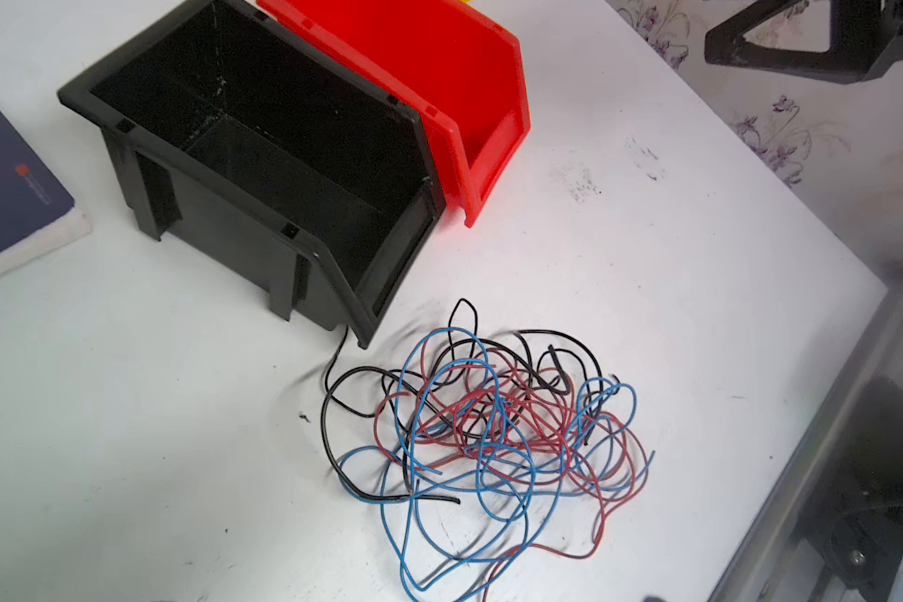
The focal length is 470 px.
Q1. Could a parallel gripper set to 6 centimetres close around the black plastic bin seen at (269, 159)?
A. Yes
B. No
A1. B. No

